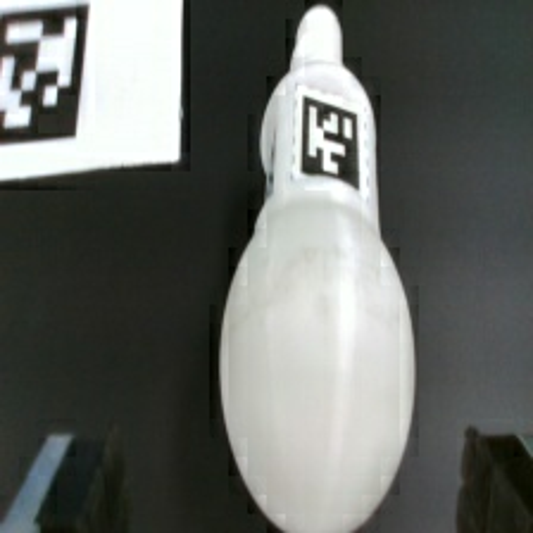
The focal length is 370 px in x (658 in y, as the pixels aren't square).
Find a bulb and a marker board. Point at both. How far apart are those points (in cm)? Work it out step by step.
Bulb: pixel (310, 334), depth ≈ 9.4 cm
Marker board: pixel (84, 84), depth ≈ 18.8 cm
Gap in the image plane ≈ 11.9 cm
Depth gap = 18.8 - 9.4 = 9.4 cm
Distance = sqrt(gap in the image plane^2 + depth gap^2) = sqrt(11.9^2 + 9.4^2) = 15.2 cm
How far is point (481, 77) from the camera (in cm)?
18.6
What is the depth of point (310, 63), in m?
0.134
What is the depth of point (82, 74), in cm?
18.9
